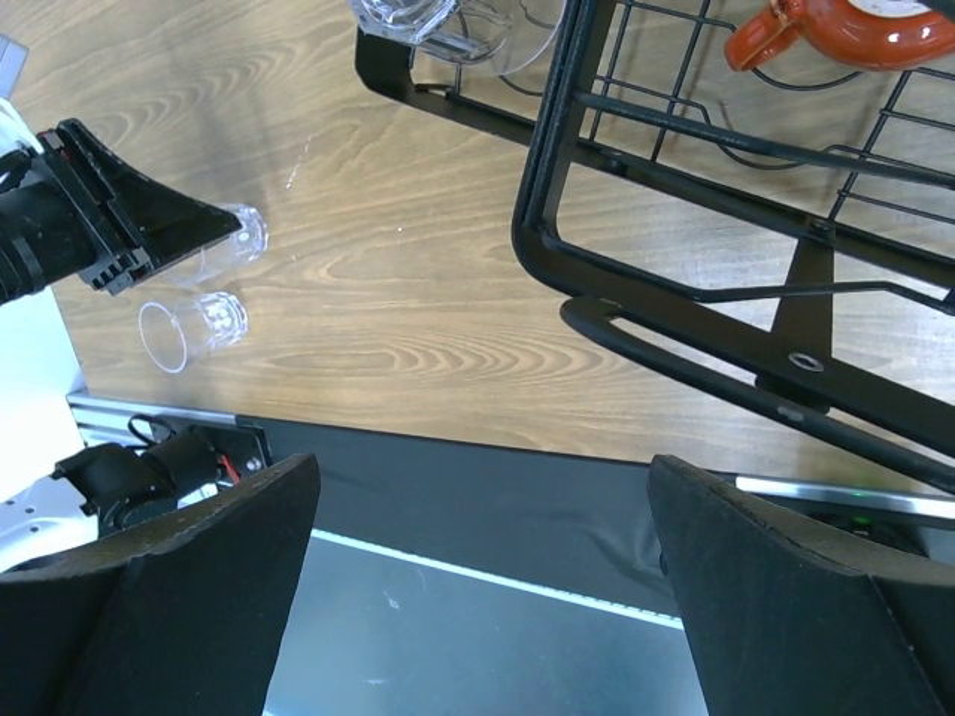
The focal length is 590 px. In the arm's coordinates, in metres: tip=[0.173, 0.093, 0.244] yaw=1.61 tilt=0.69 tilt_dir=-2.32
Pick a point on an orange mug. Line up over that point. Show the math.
Orange mug: at (849, 30)
Going straight down, the gripper lands at: (687, 249)
Error right in the image ≈ 0.061 m
Error up in the image ≈ 0.100 m
Image right, in the arm's axes = (cos(yaw), sin(yaw)) = (cos(1.61), sin(1.61)) = (-0.039, 0.999)
Image up, in the arm's axes = (-sin(yaw), cos(yaw)) = (-0.999, -0.039)
Move = error right × image right + error up × image up = 0.061 × (-0.039, 0.999) + 0.100 × (-0.999, -0.039) = (-0.102, 0.057) m
New position = tip + move = (0.173, 0.093) + (-0.102, 0.057) = (0.071, 0.150) m
Length of the move = √((-0.102)² + 0.057²) = 0.117 m
Lined up before moving (within 0.02 m)? 0.117 ≥ 0.02, so no
